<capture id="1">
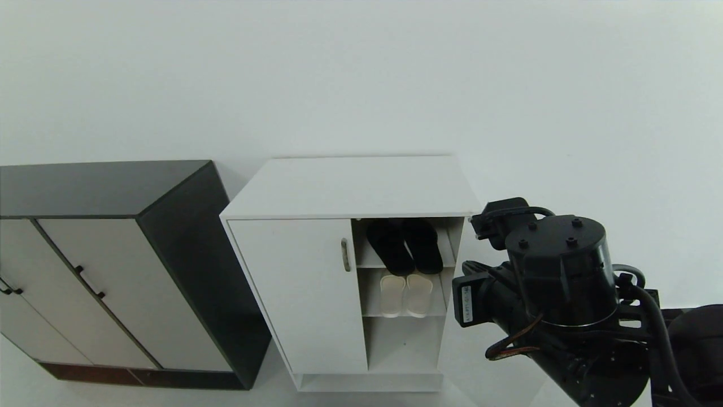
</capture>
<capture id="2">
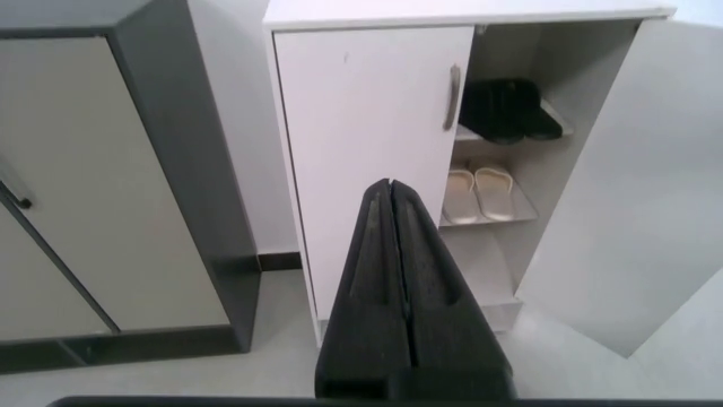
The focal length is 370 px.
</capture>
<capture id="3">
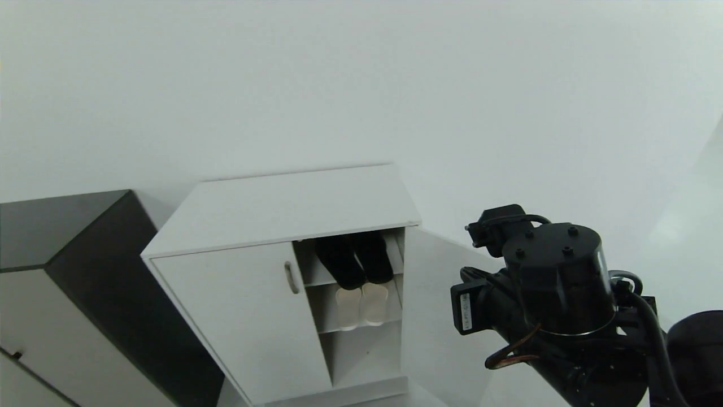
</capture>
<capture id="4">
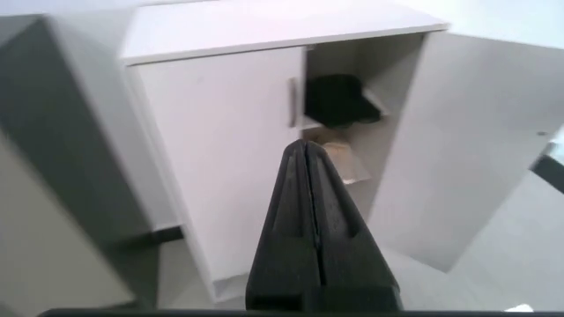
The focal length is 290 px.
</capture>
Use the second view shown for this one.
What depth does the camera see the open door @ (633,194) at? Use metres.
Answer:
0.586
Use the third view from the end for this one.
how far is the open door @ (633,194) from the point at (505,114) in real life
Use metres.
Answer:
0.235
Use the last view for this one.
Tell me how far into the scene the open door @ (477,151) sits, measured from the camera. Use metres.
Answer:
0.555
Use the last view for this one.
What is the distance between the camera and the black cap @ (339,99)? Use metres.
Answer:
0.649
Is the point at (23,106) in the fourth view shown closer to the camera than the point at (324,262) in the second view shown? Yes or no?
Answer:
Yes.
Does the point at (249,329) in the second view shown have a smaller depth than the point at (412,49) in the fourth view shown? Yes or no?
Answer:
No.
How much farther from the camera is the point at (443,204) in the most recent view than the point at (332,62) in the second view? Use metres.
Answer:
0.214
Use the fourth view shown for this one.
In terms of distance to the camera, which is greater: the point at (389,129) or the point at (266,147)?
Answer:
point at (389,129)
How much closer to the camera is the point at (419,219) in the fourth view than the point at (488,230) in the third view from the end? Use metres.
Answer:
0.297
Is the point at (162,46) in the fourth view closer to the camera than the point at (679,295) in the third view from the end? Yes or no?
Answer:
Yes.
